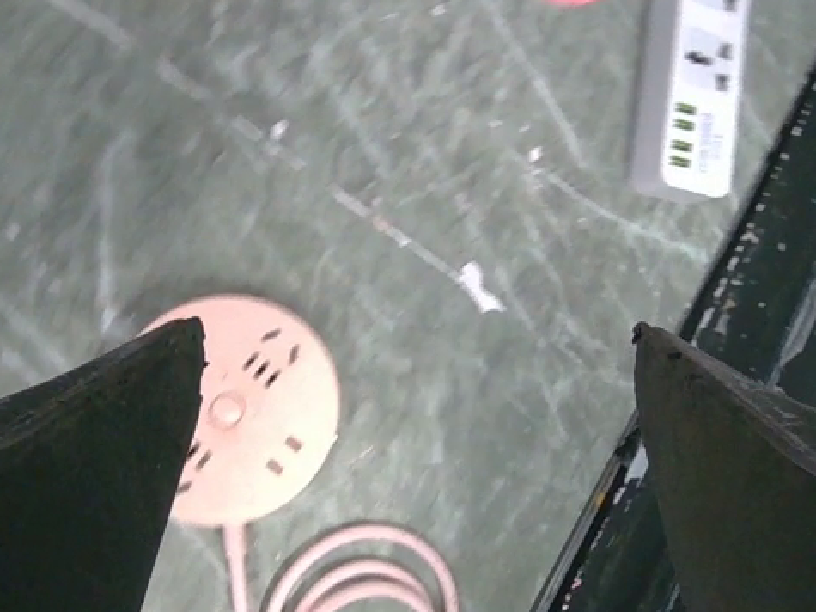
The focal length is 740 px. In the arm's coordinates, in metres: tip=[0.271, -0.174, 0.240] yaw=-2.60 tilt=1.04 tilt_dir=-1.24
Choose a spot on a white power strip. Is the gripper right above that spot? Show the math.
White power strip: pixel (682, 141)
Where the gripper would land: (283, 334)
Error right in the image ≈ 0.219 m
Error up in the image ≈ 0.110 m
Image right, in the arm's axes = (cos(yaw), sin(yaw)) = (cos(-2.60), sin(-2.60)) = (-0.857, -0.516)
Image up, in the arm's axes = (-sin(yaw), cos(yaw)) = (0.516, -0.857)
Move = error right × image right + error up × image up = 0.219 × (-0.857, -0.516) + 0.110 × (0.516, -0.857) = (-0.131, -0.207) m
Goal = tip + move = (0.271, -0.174) + (-0.131, -0.207) = (0.140, -0.381) m
Length of the move = √((-0.131)² + (-0.207)²) = 0.245 m
Lined up (within 0.02 m)? 0.245 ≥ 0.02, so no
